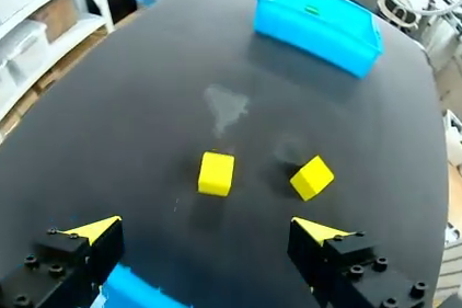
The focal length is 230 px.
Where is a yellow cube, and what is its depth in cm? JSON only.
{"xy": [217, 172], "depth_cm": 21.3}
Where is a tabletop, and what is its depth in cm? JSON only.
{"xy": [151, 79], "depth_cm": 30.9}
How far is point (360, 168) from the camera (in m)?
0.248
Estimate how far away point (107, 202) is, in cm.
21.9
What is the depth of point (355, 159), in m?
0.255
